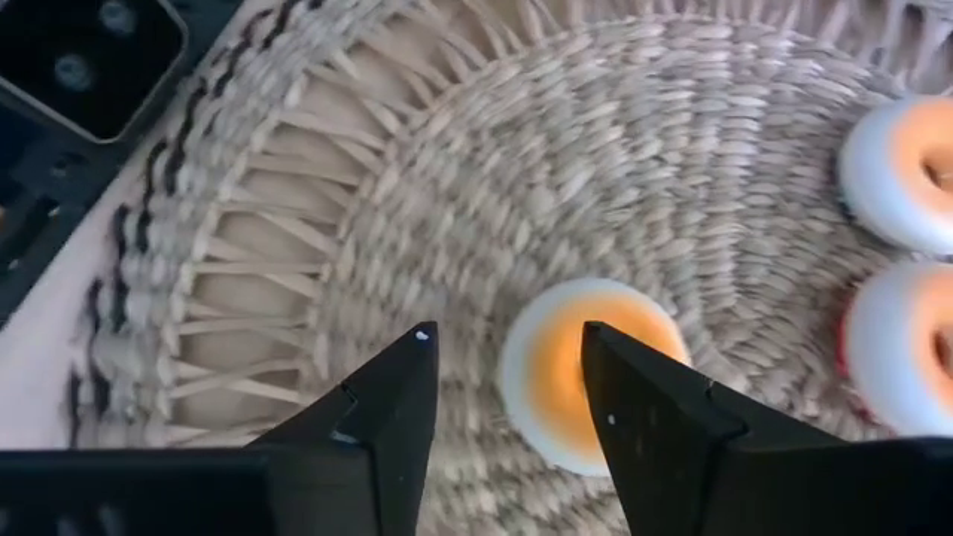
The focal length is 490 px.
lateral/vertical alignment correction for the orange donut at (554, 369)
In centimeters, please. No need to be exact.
Along its own axes, the gripper should go toward the orange donut at (554, 369) by 1cm right and 1cm down.
